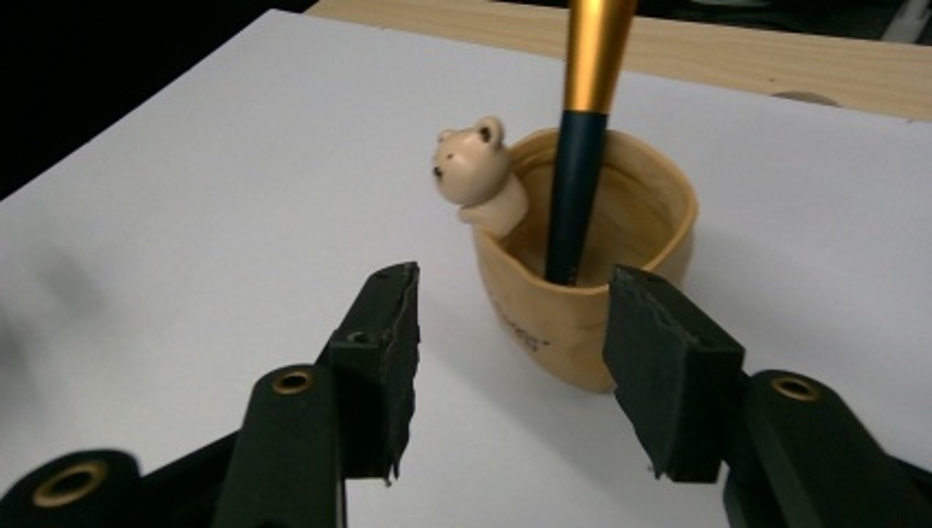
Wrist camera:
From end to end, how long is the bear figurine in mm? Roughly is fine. 37 mm
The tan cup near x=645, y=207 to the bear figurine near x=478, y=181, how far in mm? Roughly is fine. 71 mm
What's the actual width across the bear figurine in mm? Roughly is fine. 23 mm
